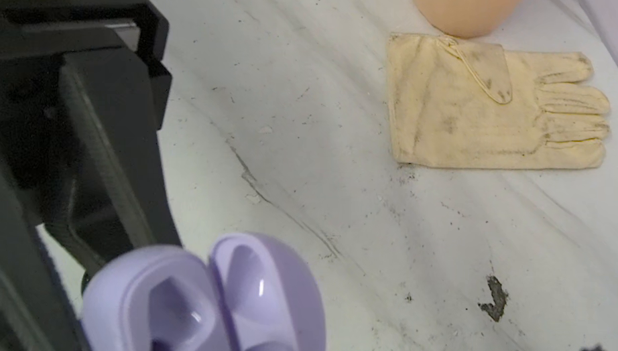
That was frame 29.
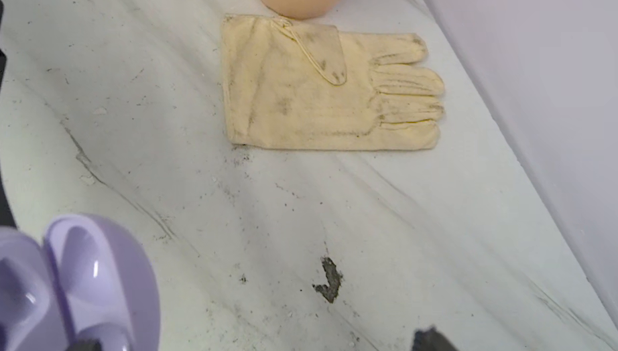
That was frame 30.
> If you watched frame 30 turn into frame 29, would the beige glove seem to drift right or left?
Right
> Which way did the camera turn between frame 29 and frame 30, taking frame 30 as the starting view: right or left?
Left
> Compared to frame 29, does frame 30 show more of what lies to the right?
Yes
